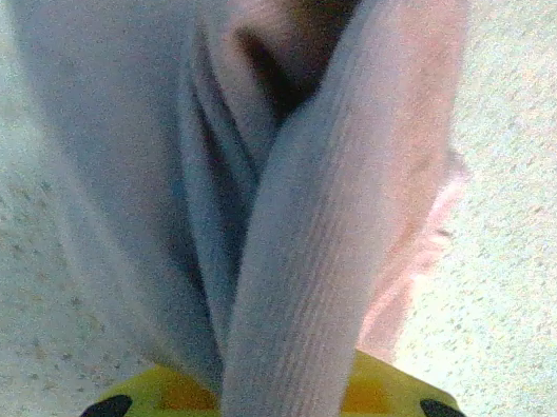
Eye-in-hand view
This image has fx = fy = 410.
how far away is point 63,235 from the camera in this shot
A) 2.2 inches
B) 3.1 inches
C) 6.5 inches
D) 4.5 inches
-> C
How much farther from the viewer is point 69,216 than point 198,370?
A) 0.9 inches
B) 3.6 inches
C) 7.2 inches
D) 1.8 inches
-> B
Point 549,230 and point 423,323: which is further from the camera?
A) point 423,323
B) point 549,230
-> B
